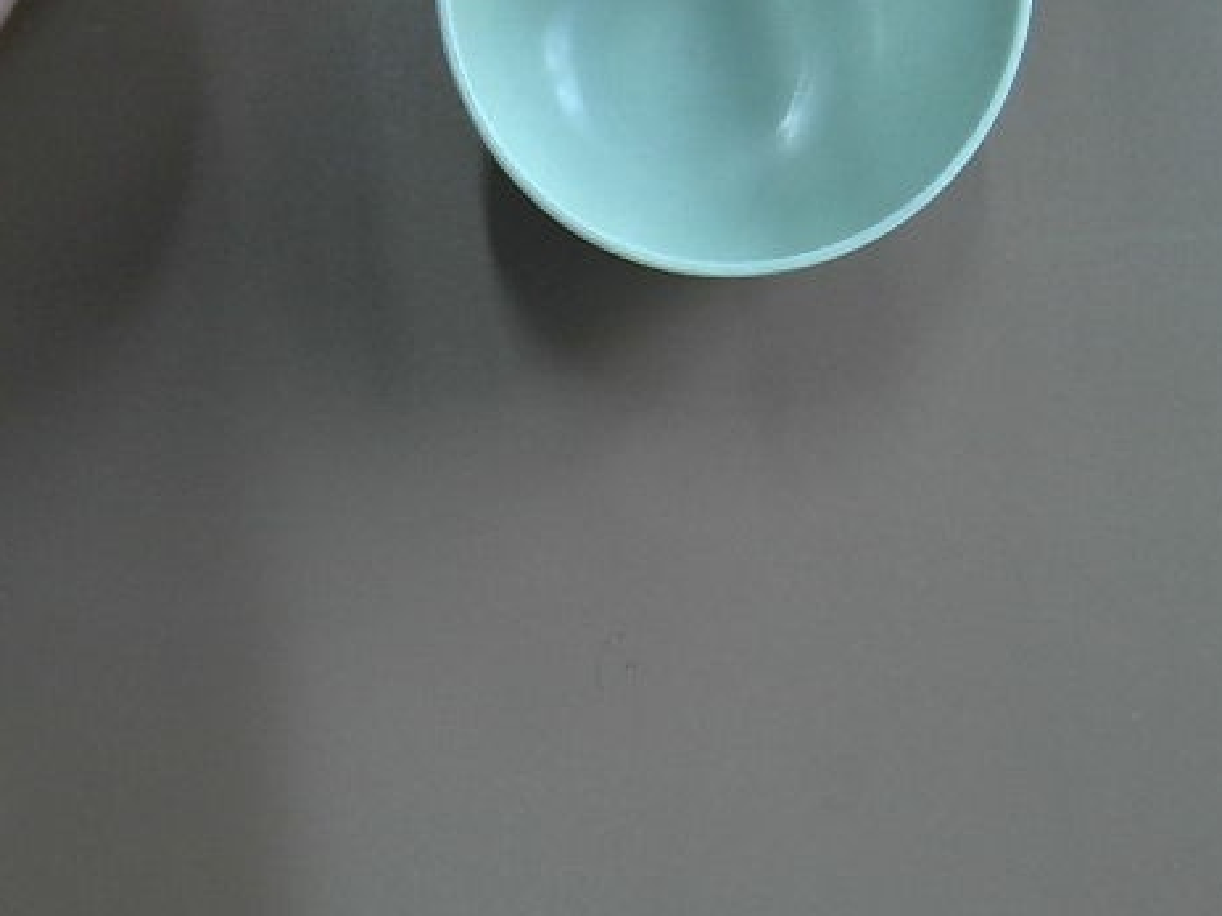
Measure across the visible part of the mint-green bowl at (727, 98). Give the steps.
Physical size ≈ 12.2 cm
Edges: (465, 100), (1001, 100)
Size in pixels = 1001 - 465 = 536 px
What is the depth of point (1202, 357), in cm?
34.2
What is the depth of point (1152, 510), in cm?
34.5
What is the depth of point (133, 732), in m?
0.343
